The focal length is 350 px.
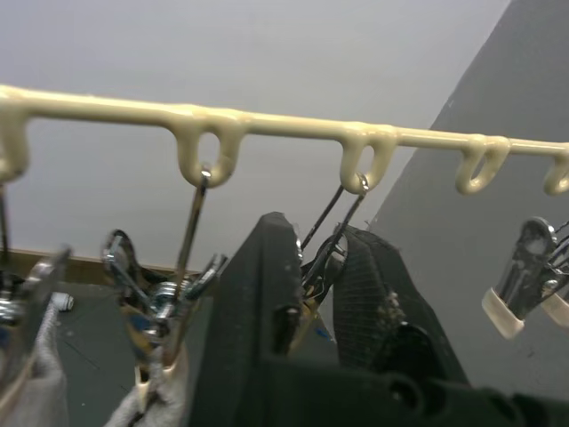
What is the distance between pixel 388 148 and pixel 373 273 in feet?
0.195

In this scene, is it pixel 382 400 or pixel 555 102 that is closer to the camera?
pixel 382 400

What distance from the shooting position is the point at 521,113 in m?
0.705

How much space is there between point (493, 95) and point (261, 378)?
88.0cm

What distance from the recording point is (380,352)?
0.068 meters

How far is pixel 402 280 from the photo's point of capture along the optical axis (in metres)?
0.076

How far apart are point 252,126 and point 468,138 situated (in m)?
0.086

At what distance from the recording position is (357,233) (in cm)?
9.7

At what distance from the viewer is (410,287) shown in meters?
0.074

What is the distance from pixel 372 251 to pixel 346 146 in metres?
0.048

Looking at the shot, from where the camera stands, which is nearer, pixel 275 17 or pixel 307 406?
pixel 307 406

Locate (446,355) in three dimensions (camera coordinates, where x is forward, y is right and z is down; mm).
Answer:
(66, 31, 27)

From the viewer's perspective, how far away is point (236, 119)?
0.336 feet

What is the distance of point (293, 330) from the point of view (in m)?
0.067

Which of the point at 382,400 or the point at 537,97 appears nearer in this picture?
the point at 382,400

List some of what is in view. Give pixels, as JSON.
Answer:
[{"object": "metal clip", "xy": [324, 258]}, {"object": "hanger bar", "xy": [267, 119]}]

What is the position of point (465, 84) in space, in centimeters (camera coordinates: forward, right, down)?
(81.9, 42.9, -30.4)

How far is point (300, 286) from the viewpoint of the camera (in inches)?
2.73
